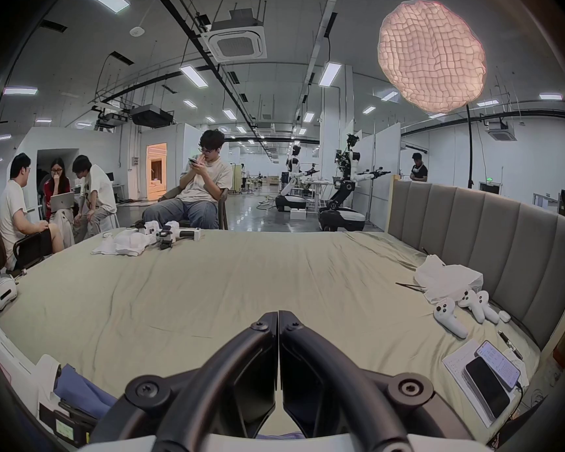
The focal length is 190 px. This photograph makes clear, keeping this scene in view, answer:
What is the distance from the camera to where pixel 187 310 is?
0.386 meters

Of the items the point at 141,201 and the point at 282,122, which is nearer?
the point at 141,201

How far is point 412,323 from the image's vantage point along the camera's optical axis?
1.134ft

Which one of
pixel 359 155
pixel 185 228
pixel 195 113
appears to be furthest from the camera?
pixel 195 113

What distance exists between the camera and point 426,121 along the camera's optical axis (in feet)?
16.682

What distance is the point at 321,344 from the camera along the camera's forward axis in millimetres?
67

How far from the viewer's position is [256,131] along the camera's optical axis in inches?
281.93

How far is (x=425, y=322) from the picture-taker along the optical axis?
340mm

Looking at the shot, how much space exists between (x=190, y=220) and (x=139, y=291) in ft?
3.117

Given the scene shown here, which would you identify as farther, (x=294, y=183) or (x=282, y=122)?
(x=282, y=122)

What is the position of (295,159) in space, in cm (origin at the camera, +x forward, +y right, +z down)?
(395.8, 28.2, -148.4)

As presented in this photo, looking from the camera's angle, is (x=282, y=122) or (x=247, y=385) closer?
(x=247, y=385)

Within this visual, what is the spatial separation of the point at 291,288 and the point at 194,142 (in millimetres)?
7831

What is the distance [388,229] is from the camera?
42.28 inches

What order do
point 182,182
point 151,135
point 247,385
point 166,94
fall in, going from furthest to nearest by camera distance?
point 151,135 > point 166,94 > point 182,182 > point 247,385

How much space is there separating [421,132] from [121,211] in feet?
37.945

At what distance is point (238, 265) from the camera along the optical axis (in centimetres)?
63.8

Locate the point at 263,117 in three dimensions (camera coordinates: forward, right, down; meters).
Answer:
(7.345, -0.832, -4.787)

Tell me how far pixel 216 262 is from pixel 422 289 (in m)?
0.726

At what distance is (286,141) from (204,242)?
278.28 inches

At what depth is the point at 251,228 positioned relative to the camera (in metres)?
2.983

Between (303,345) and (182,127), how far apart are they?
7.902 metres

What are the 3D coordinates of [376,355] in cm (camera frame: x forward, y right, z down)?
(27.6, 18.5, 25.2)
